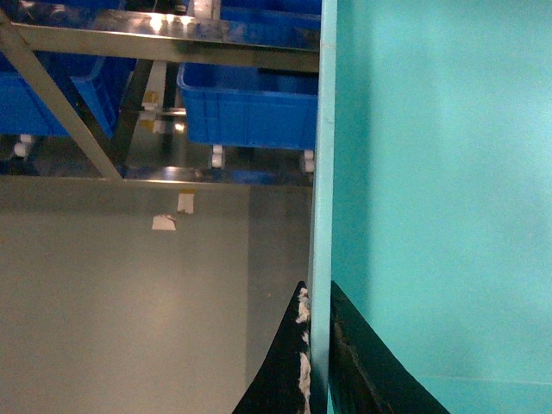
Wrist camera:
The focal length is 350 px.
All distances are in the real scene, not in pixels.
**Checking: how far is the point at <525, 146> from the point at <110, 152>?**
Roughly 68.6 cm.

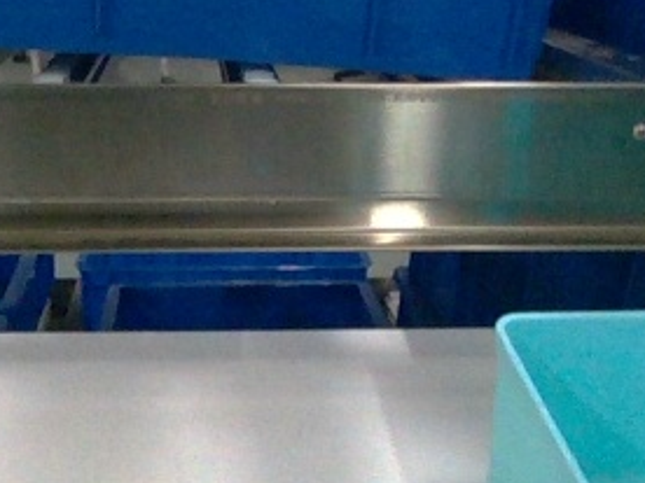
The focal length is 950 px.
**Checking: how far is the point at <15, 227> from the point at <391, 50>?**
Roughly 29.7 cm.

